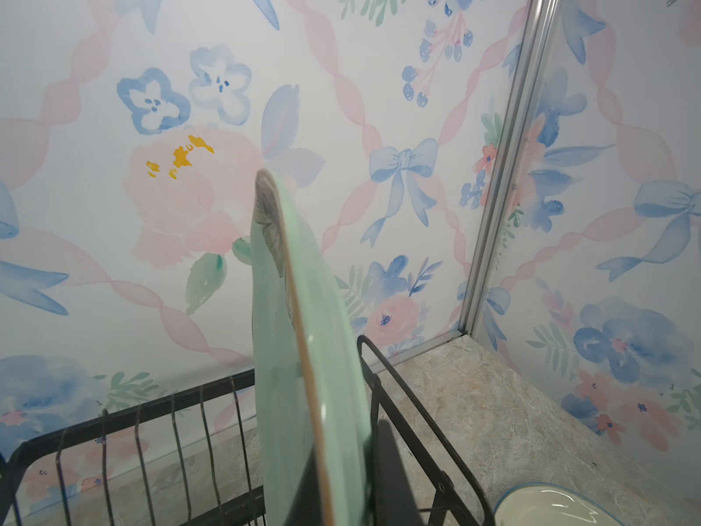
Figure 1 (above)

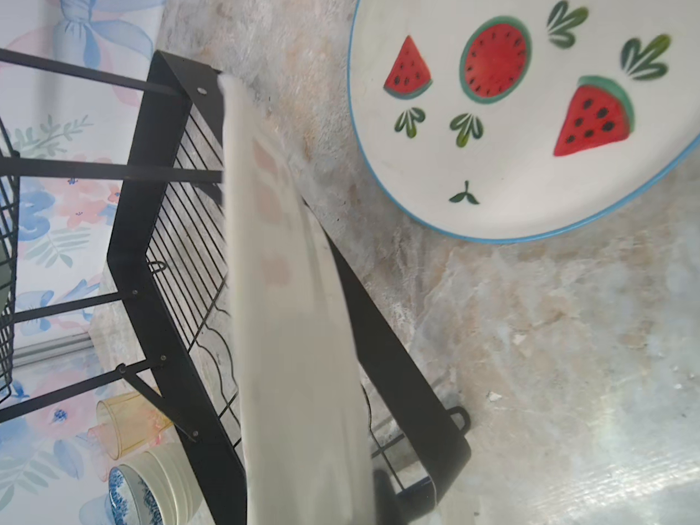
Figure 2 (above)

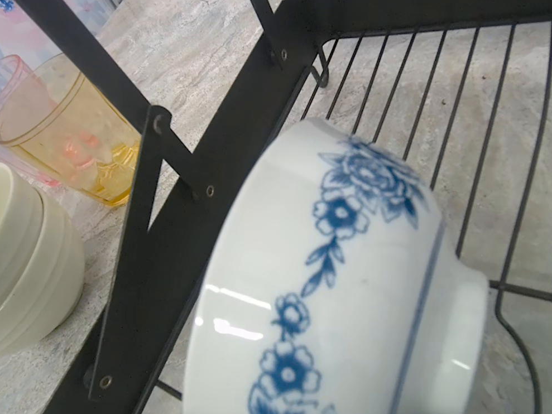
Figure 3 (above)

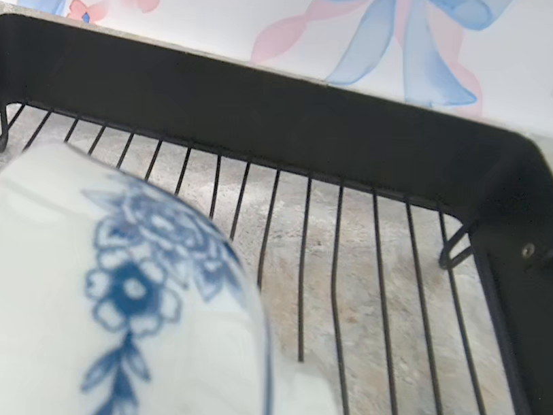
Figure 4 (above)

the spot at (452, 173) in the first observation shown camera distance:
57 cm.
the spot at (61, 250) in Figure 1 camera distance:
32 cm.
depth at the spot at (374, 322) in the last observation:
26 cm.
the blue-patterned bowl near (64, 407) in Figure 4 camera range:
4 cm.
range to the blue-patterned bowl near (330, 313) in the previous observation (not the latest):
8 cm.
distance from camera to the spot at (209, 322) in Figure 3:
8 cm.
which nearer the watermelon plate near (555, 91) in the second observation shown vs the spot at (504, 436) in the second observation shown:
The watermelon plate near (555, 91) in the second observation shown.
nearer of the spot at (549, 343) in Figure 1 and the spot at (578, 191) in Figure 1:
The spot at (578, 191) in Figure 1.
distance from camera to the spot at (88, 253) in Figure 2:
69 cm.
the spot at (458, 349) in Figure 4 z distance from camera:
26 cm.
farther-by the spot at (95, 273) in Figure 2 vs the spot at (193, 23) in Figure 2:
32 cm.
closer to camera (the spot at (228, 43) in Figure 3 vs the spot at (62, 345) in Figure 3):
The spot at (62, 345) in Figure 3.
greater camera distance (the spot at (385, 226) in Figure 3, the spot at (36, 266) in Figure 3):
The spot at (36, 266) in Figure 3.
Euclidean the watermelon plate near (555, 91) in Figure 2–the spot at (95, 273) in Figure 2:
83 cm.
